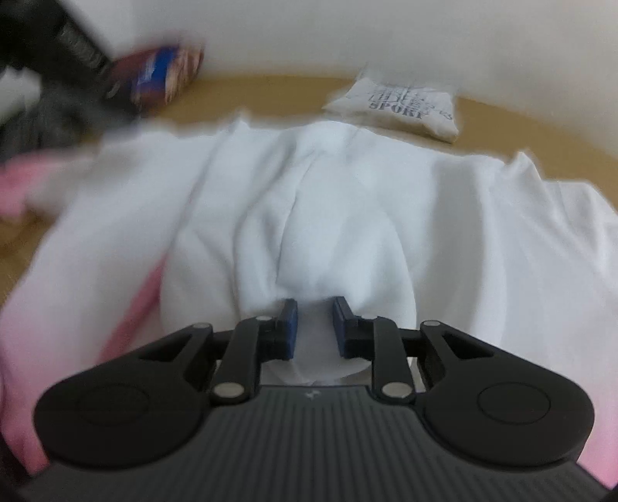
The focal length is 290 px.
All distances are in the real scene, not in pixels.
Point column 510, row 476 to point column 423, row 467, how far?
17 millimetres
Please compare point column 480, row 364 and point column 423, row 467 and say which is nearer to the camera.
Point column 423, row 467
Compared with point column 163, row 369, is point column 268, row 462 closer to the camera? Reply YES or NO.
YES
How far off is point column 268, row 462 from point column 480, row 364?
57 millimetres
